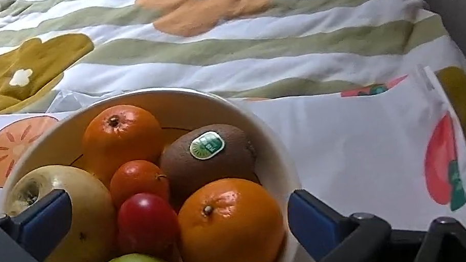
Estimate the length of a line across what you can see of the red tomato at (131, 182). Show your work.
Real span ≈ 3.5 cm
Opposite edges: (109, 185), (167, 178)
Span in the image = √((167 - 109)² + (185 - 178)²) = 58 px
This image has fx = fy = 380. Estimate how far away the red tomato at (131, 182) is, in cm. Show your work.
Depth = focal length · real span / span in the image = 380 · 3.5 / 58 = 22.9 cm
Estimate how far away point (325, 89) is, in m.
0.545
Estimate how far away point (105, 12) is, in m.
0.818
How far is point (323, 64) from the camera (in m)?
0.580
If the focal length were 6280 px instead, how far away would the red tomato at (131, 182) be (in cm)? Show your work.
Depth = focal length · real span / span in the image = 6280 · 3.5 / 58 = 379.0 cm
